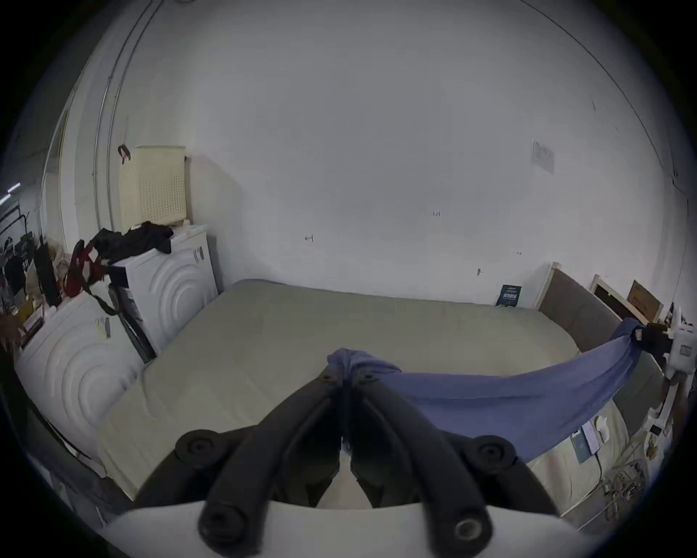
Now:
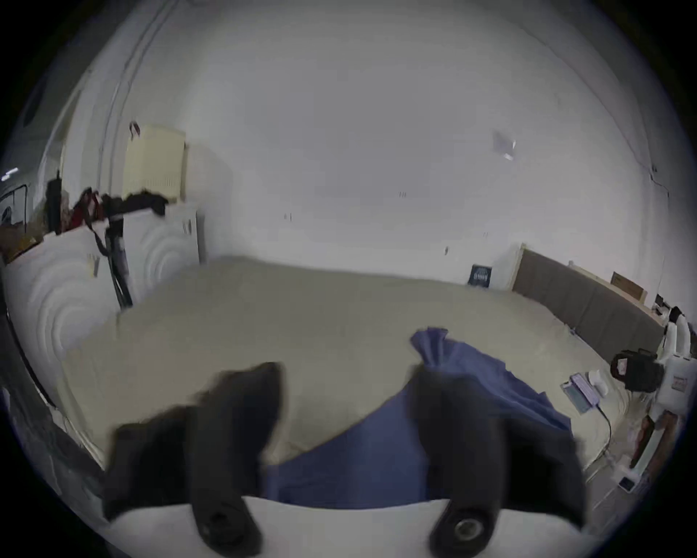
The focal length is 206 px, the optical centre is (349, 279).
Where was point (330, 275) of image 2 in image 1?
[358, 306]
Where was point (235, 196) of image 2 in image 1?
[247, 215]
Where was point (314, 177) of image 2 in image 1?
[336, 194]
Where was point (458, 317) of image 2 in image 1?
[488, 360]
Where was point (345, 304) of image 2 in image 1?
[378, 352]
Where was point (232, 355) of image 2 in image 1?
hidden
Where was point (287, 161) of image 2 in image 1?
[304, 175]
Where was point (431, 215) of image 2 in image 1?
[466, 235]
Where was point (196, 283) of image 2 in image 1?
[217, 326]
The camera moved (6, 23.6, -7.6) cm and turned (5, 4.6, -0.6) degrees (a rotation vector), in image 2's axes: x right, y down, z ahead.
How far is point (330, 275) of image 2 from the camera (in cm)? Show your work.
Match in image 1: (358, 306)
Lens distortion: small
Without the rotation = (358, 306) rotated by (-5, -4.6, 0.6) degrees = (341, 325)
Parallax in y = 325 - 275 = 50 px
Pixels from centre = 325 - 279 = 46 px
Depth = (focal length * move down - pixels from centre * move ahead) / parallax = (206 * 23.6 - 46 * (-7.6)) / 50 = (4861.6 - (-349.6)) / 50 = 5211.2 / 50 = 104.2 cm
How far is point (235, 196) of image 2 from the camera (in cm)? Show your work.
Match in image 1: (247, 215)
Lens distortion: too large to triangulate
Depth ~ 108.3 cm
